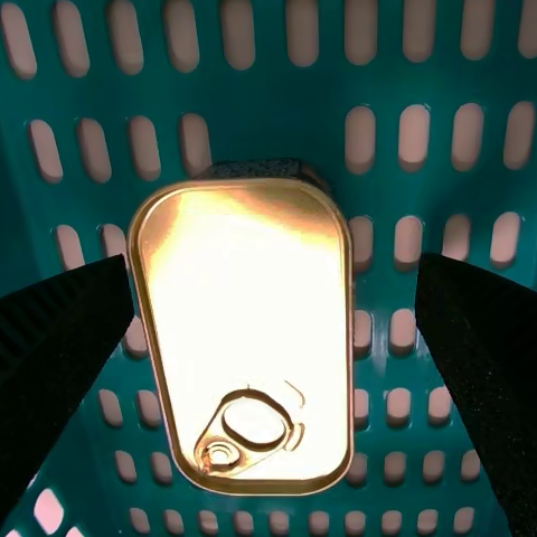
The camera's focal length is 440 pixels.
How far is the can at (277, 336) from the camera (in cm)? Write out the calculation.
Actual size: about 5.6 cm
Edge pixels: (146, 341), (351, 334)
Size in pixels = sqrt((351 - 146)^2 + (341 - 334)^2) = 205 px
Distance = focal length * actual size / size in pixels = 440 * 5.6 / 205 = 12.0 cm
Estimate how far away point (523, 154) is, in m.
0.147
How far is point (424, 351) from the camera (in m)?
0.176
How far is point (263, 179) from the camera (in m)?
0.101
